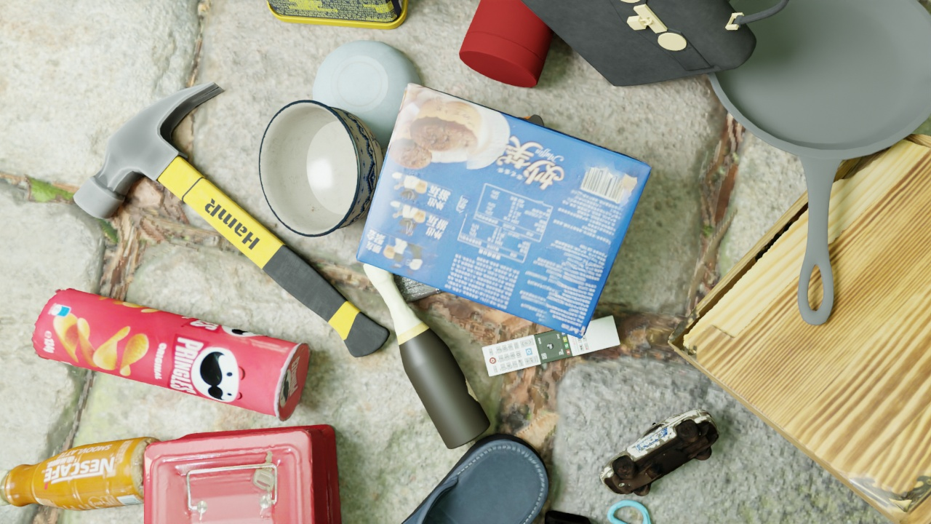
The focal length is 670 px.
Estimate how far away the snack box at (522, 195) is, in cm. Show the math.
Edges: (381, 169), (617, 251)
Real size across the view ≈ 21.3 cm
Size in pixels = √((617 - 381)² + (251 - 169)²) = 250 px
Depth = focal length × real size / size in pixels = 670 × 21.3 / 250 = 57.1 cm
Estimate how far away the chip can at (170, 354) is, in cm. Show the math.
Edges: (35, 322), (304, 386)
Real size across the view ≈ 25.3 cm
Size in pixels = √((304 - 35)² + (386 - 322)²) = 277 px
Depth = focal length × real size / size in pixels = 670 × 25.3 / 277 = 61.2 cm
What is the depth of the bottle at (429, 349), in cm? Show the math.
Edges: (369, 264), (469, 442)
Real size across the view ≈ 18.5 cm
Size in pixels = √((469 - 369)² + (442 - 264)²) = 204 px
Depth = focal length × real size / size in pixels = 670 × 18.5 / 204 = 60.8 cm
